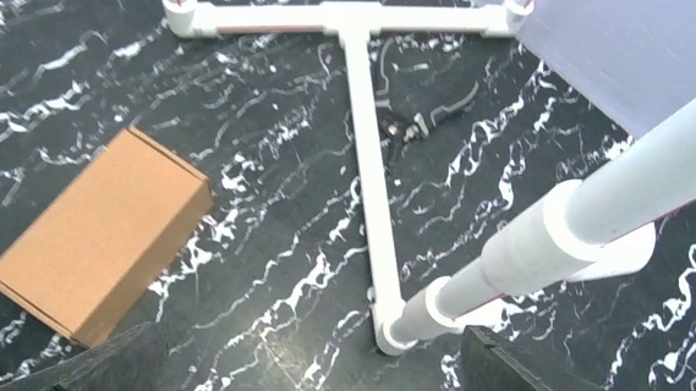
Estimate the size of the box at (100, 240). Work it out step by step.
True size ~ 18.2 cm
Edges: (36, 317), (173, 154)
Size in the image = sqrt((173 - 36)**2 + (317 - 154)**2) = 213 px
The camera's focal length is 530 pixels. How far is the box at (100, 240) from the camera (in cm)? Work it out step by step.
Distance = focal length * true size / size in the image = 530 * 18.2 / 213 = 45.3 cm
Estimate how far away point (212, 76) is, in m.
0.575
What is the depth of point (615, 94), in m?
0.607
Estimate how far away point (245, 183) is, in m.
0.543
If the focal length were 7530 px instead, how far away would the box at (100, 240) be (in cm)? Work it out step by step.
Distance = focal length * true size / size in the image = 7530 * 18.2 / 213 = 643.4 cm
